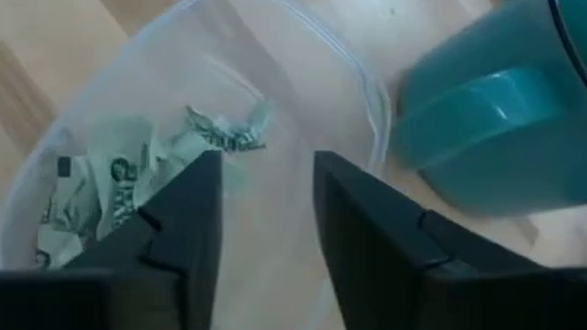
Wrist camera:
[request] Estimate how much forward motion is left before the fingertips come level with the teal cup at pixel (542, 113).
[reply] 6.5 cm
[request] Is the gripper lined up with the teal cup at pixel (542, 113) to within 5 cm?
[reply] No
